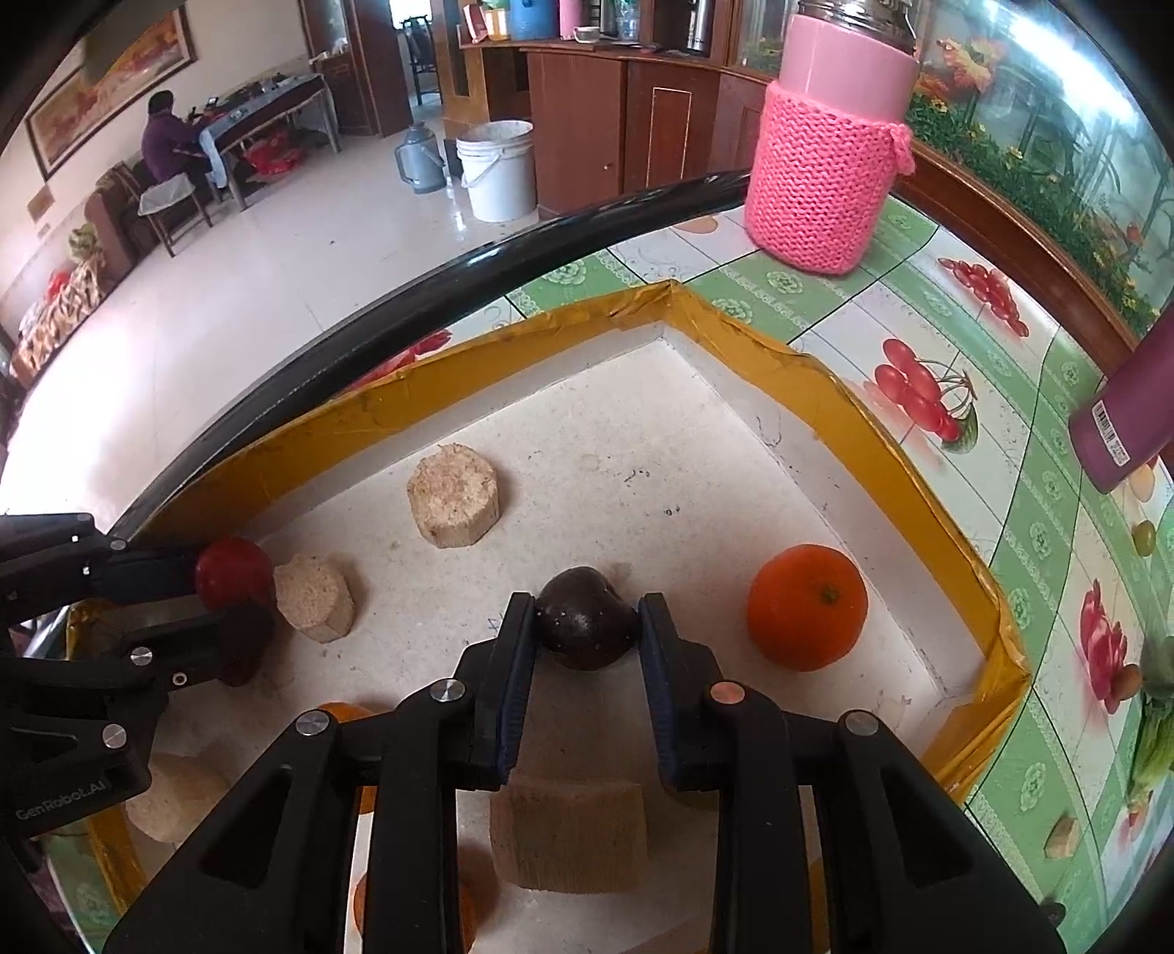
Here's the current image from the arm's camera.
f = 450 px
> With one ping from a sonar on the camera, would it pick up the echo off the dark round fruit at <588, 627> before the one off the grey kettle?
yes
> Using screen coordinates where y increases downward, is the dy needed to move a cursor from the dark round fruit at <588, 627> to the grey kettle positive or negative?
negative
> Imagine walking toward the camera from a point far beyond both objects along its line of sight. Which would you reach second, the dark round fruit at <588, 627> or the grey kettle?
the dark round fruit
